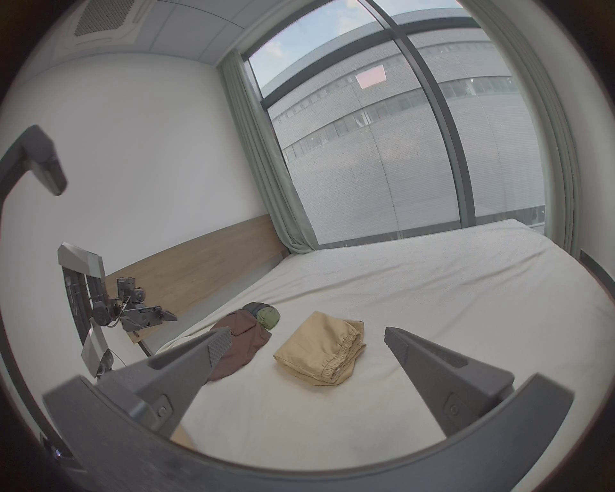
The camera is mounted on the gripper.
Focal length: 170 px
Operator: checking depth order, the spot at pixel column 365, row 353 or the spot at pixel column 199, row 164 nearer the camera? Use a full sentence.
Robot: The nearer to the camera, of the spot at pixel column 365, row 353 and the spot at pixel column 199, row 164, is the spot at pixel column 365, row 353.
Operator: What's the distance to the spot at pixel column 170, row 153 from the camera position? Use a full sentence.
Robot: Seen from the camera, the spot at pixel column 170, row 153 lies at a depth of 0.925 m.
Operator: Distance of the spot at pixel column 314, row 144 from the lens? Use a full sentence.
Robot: Seen from the camera, the spot at pixel column 314, row 144 lies at a depth of 1.334 m.
